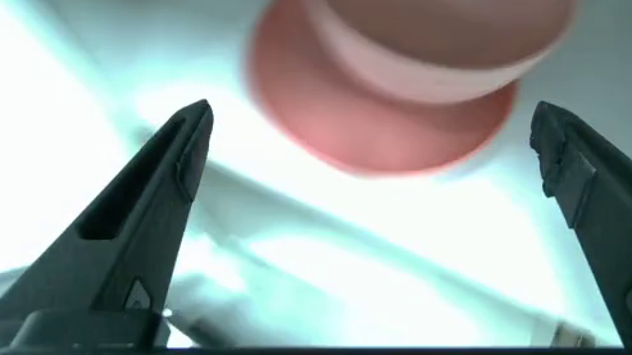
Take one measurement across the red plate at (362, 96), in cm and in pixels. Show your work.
Actual span ≈ 14.4 cm
Edges: (252, 47), (479, 149)
Span in the image = √((479 - 252)² + (149 - 47)²) = 249 px
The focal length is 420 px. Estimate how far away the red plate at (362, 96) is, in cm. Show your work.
Depth = focal length × actual span / span in the image = 420 × 14.4 / 249 = 24.3 cm
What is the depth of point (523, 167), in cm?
23.2
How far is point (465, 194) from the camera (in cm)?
22.6
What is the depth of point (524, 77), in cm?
25.6
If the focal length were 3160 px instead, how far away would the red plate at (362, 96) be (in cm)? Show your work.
Depth = focal length × actual span / span in the image = 3160 × 14.4 / 249 = 182.7 cm
